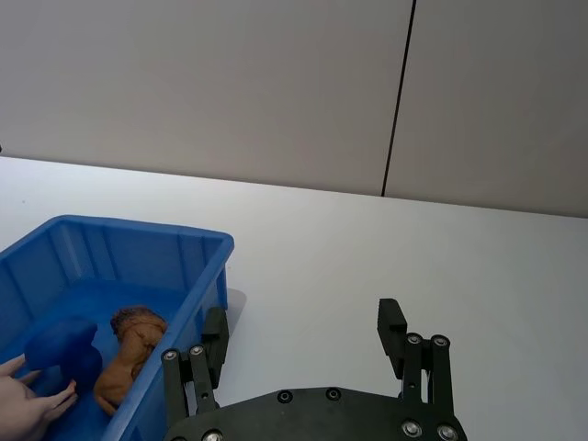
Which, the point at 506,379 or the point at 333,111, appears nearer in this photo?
the point at 506,379

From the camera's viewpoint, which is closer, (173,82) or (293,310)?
(293,310)

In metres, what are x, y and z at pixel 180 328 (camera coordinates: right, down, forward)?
(-0.072, 0.069, 0.232)

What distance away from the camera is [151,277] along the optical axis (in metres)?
0.354

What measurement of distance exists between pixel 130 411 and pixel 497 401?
0.858ft

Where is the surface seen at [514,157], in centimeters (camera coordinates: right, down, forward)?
(30.3, -8.7, 49.2)

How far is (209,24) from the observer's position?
0.489 meters

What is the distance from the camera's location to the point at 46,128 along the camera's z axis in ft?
2.016

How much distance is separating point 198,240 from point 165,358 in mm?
188

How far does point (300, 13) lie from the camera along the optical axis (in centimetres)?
46.0

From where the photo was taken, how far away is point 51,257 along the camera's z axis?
333mm

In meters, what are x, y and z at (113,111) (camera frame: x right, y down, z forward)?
(-0.289, -0.176, 0.578)

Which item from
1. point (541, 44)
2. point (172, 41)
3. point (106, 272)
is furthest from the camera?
point (172, 41)

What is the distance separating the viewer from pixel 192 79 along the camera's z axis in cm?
53.0

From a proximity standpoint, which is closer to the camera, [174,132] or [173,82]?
[173,82]

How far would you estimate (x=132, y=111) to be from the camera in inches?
22.52

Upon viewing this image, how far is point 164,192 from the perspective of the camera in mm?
547

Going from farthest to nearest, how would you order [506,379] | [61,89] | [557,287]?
[61,89], [557,287], [506,379]

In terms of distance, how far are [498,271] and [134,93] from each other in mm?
563

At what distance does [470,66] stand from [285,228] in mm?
310

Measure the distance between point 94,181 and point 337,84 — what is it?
15.98 inches

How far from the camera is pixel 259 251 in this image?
0.430 metres

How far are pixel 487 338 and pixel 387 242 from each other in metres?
0.160
